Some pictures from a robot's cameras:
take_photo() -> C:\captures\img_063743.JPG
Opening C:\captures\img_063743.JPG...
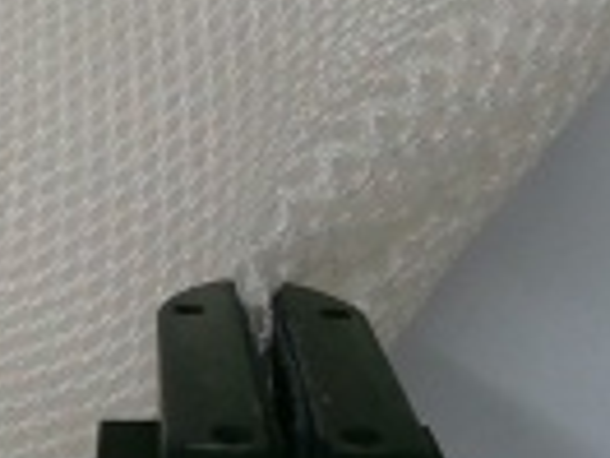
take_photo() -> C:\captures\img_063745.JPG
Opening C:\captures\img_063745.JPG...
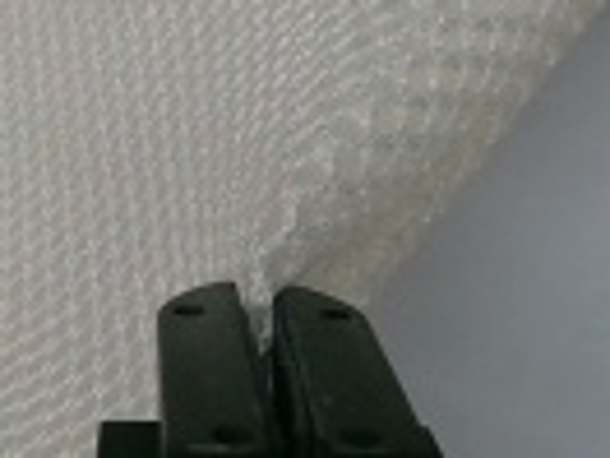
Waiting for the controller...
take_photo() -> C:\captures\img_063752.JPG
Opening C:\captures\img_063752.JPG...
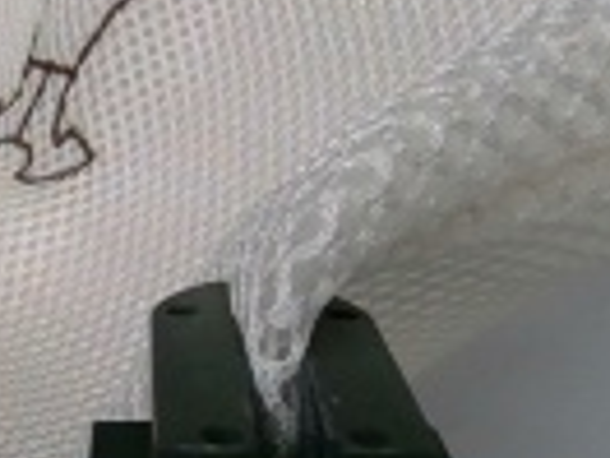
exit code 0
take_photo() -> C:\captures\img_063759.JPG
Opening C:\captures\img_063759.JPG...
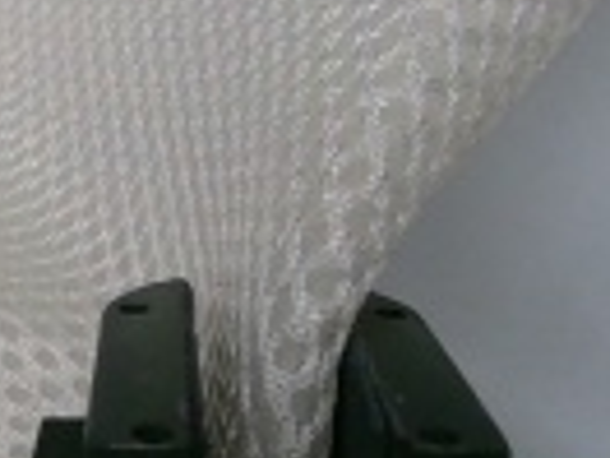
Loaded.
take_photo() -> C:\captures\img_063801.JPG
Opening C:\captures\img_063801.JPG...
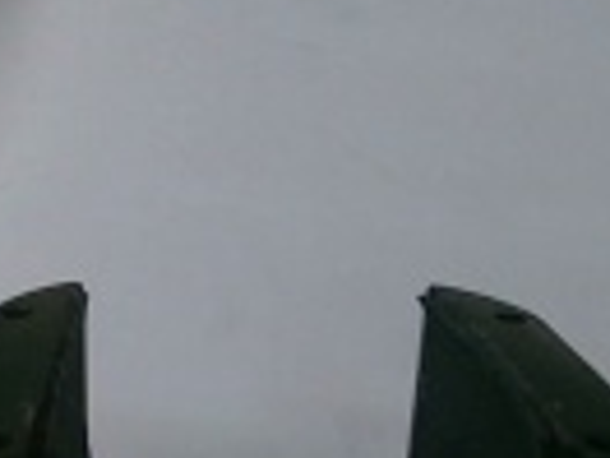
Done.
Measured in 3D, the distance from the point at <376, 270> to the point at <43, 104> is 88 mm.
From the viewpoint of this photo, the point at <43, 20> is 243 mm away.
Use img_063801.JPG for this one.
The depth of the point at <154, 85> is 222 mm.
